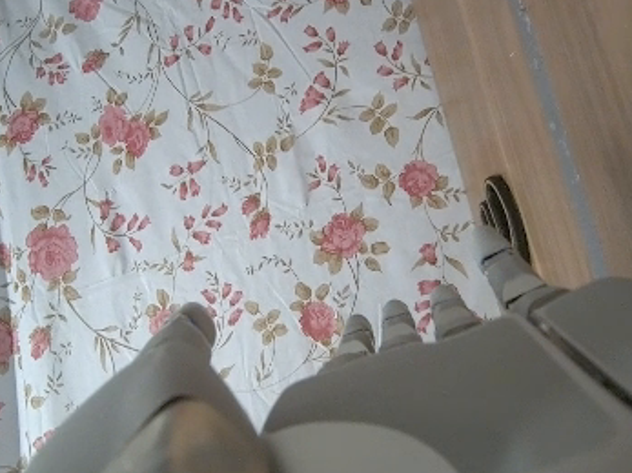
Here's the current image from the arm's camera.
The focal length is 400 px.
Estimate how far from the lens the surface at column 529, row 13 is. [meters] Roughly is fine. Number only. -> 0.25
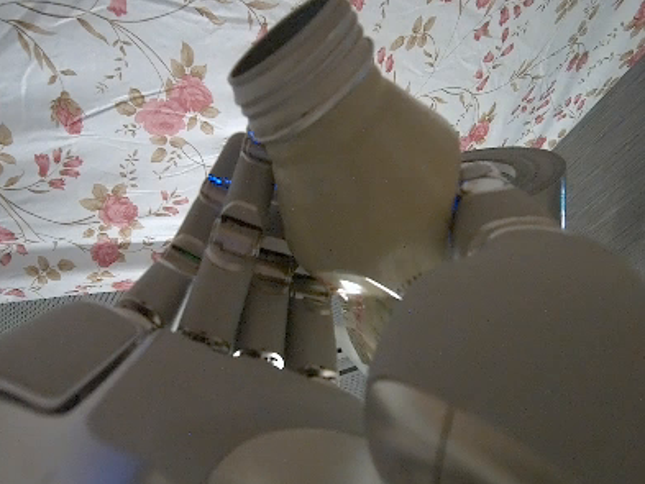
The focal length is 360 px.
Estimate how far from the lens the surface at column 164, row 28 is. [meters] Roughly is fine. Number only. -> 0.41
